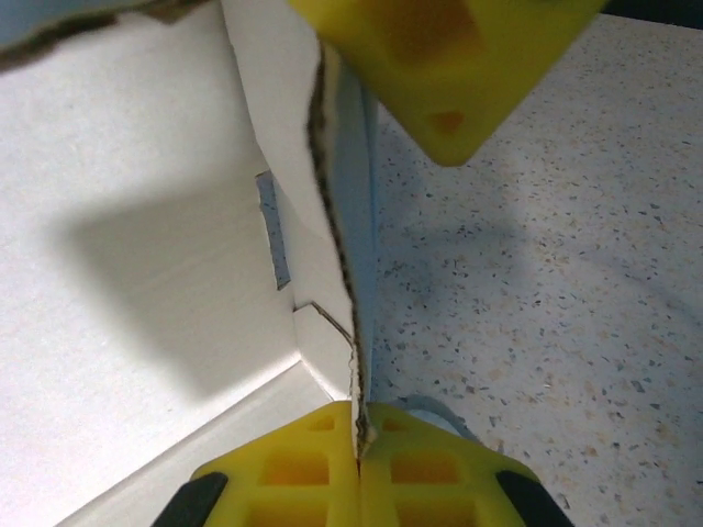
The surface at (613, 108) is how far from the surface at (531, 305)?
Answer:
18.0 cm
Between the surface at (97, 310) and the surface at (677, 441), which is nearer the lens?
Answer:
The surface at (97, 310)
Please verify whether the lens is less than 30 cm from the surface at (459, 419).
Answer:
Yes
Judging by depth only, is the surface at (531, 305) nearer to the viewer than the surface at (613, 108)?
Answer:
Yes
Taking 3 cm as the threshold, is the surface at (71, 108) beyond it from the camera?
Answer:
Yes
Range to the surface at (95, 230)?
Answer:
7.4 cm
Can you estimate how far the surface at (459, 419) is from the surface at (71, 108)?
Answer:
13.4 cm
